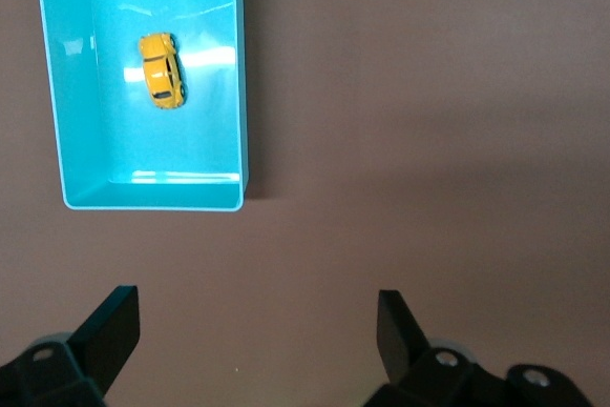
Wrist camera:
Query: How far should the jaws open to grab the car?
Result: 47 mm
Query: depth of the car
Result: 559 mm
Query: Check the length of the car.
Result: 103 mm
